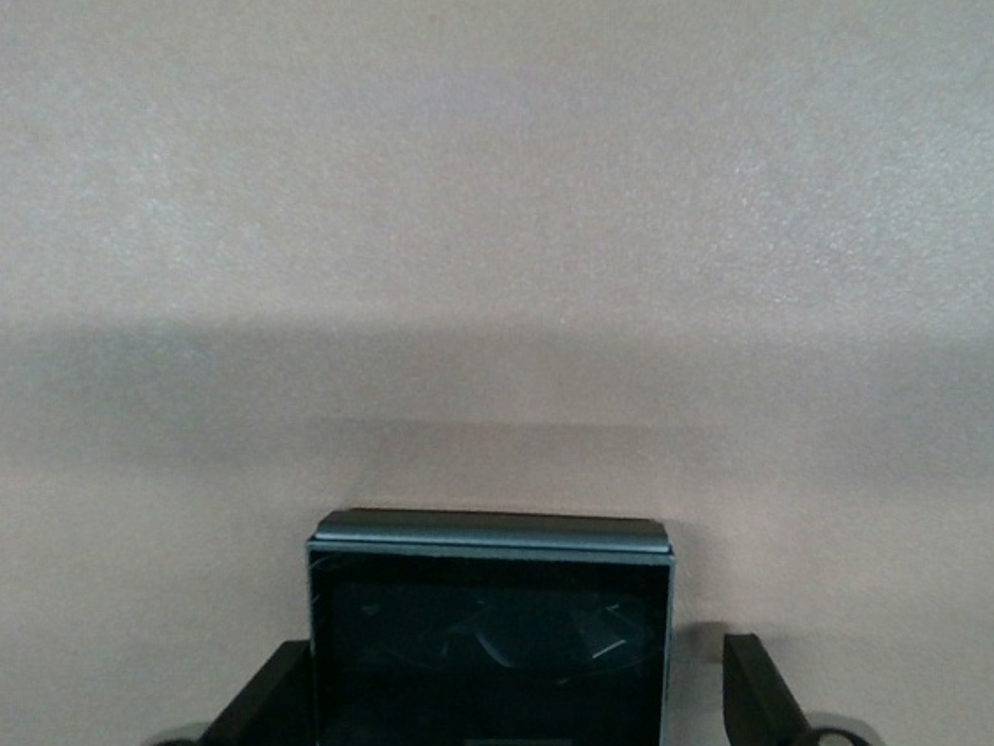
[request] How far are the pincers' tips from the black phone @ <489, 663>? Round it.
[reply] 0.03 m away.
